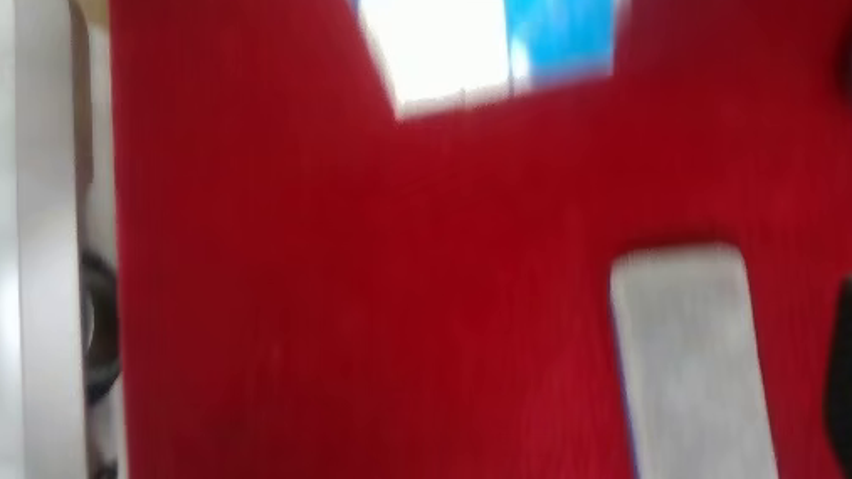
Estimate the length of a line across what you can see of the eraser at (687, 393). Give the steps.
Physical span ≈ 5.5 cm
Edge pixels: (625, 403), (762, 383)
Span in the image = √((762 − 625)² + (403 − 383)²) = 138 px
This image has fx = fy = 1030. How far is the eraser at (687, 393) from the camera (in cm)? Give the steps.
Distance from the camera = focal length × physical span ÷ span in the image = 1030 × 5.5 ÷ 138 = 41.1 cm
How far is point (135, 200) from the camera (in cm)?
43.1
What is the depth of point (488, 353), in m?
0.431
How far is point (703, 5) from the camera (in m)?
0.472
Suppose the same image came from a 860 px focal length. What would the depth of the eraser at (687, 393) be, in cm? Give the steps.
Distance from the camera = focal length × physical span ÷ span in the image = 860 × 5.5 ÷ 138 = 34.3 cm
